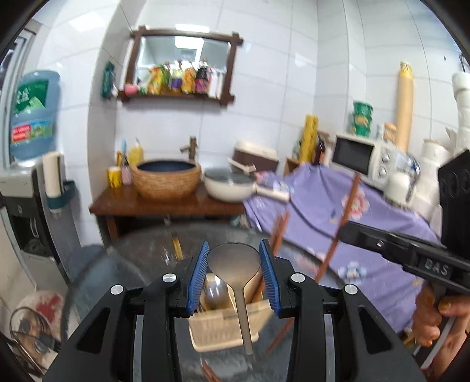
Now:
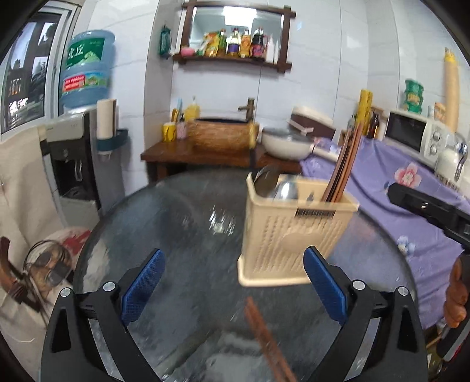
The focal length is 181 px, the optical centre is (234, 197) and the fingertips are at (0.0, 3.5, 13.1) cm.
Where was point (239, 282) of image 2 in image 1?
[194, 348]
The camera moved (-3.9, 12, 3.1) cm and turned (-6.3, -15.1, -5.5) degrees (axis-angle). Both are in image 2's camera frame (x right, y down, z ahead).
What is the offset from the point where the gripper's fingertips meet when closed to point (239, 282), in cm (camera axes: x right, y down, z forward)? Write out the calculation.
Same point in image 1: (194, 348)
Lens distortion: too large to triangulate
Estimated depth ≈ 26.4 cm
Right of the camera ≈ 0.8 cm
Down from the camera ≈ 13.4 cm
From the fingertips = (right, down, depth) - fingertips = (0.8, 13.4, 26.4) - (0.0, 3.5, 13.1) = (0.8, 9.9, 13.3) cm
Would the fingertips close on that exact spot? no
